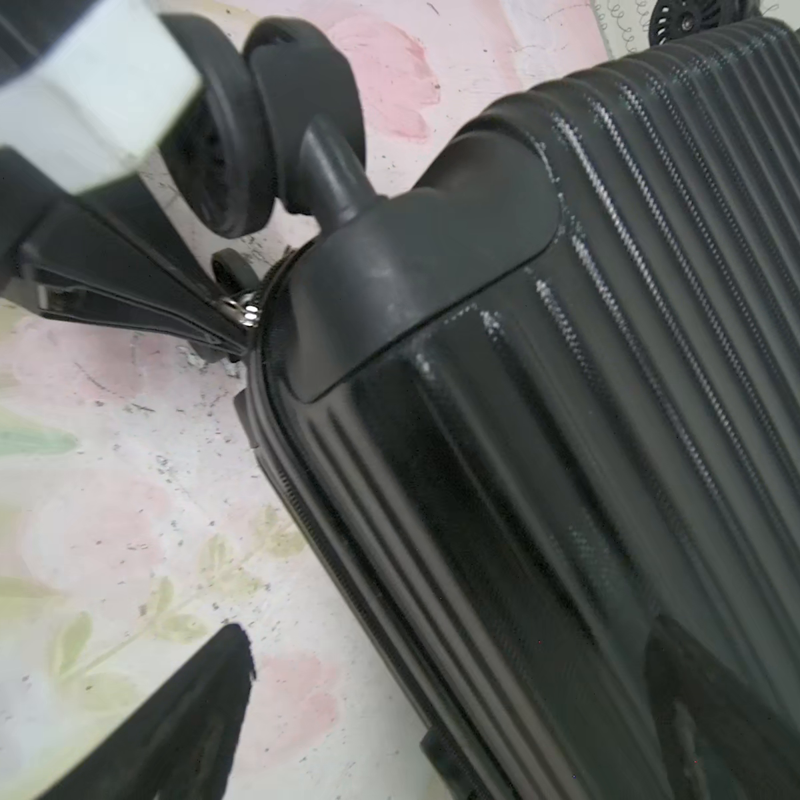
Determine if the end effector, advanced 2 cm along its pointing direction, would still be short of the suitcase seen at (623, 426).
yep
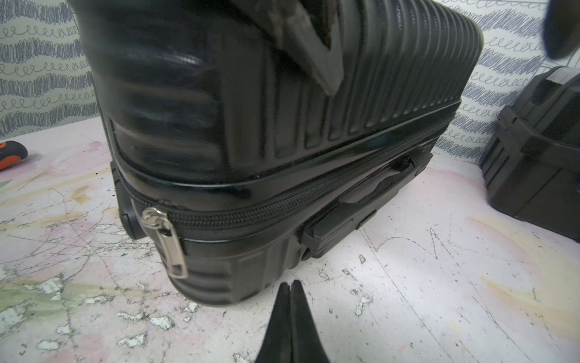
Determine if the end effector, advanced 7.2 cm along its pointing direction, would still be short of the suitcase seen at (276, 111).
nope
